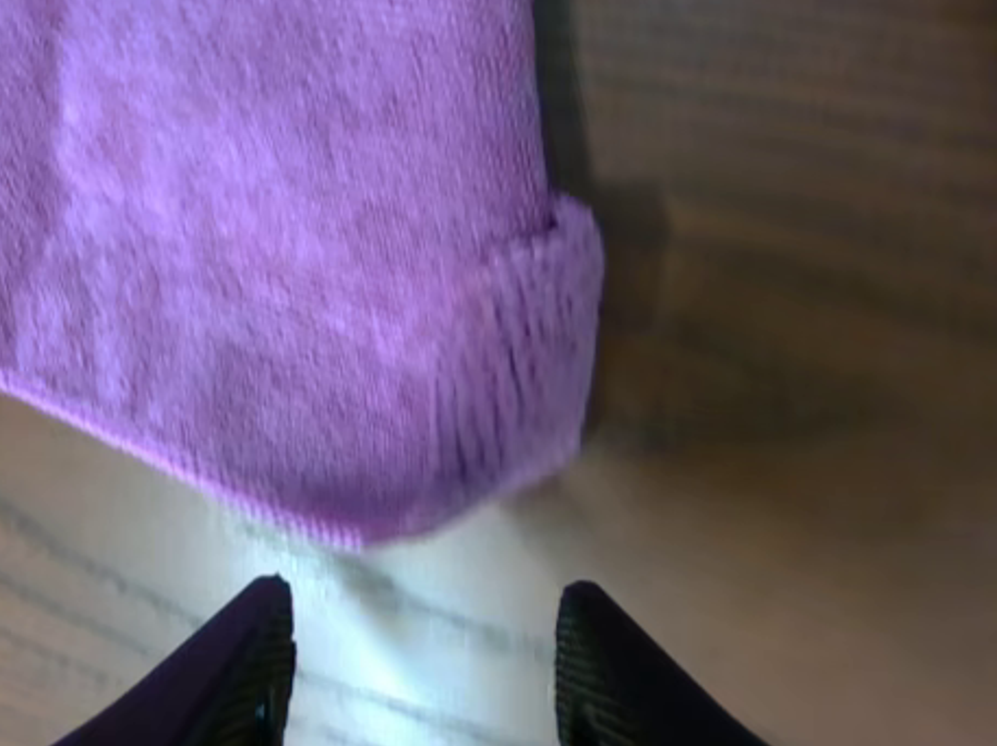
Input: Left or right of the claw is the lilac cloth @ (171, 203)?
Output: I'd say left.
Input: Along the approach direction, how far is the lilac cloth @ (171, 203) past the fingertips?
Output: Estimated 0.068 meters.
